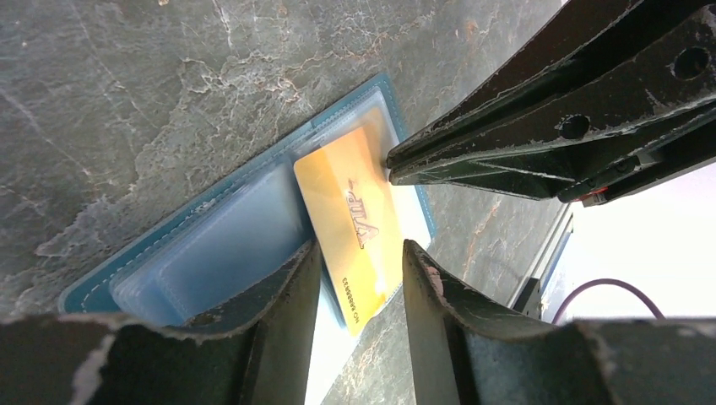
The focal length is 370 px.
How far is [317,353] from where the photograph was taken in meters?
0.166

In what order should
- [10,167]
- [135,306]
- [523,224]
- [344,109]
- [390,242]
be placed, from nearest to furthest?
[10,167], [135,306], [344,109], [390,242], [523,224]

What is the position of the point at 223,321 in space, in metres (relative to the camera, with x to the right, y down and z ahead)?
(-0.028, 0.023, 0.072)

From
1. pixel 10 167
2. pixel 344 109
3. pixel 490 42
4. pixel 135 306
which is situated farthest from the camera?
pixel 490 42

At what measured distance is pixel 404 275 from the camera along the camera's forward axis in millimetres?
133

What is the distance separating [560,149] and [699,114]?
57 mm

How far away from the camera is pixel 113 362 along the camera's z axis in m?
0.032

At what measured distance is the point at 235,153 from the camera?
12.9 cm

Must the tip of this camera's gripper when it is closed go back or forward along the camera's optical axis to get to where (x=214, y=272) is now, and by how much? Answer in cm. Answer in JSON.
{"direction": "back", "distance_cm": 2.4}

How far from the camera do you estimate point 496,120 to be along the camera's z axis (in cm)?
14.4

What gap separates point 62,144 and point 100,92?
1.7 cm

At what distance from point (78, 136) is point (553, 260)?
538 millimetres

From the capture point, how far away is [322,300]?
0.530 feet

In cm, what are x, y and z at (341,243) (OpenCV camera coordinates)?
(-1.0, 1.7, 15.7)

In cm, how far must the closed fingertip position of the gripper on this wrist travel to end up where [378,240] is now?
2.9

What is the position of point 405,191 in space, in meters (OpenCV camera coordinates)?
(0.023, -0.007, 0.198)

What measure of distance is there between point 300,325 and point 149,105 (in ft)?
0.255

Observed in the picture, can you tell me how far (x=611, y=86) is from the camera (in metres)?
0.111

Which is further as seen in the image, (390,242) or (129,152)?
(390,242)

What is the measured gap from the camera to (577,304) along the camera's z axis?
61.9cm

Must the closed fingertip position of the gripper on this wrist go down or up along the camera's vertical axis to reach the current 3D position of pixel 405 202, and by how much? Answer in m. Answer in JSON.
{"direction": "up", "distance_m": 0.019}

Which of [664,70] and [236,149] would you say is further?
[236,149]

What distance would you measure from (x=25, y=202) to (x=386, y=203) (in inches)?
5.20

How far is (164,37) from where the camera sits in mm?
108

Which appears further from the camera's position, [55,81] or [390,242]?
[390,242]

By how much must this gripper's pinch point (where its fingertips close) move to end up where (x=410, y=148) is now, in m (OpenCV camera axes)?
(0.023, -0.044, 0.015)

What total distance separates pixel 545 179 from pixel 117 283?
176 millimetres
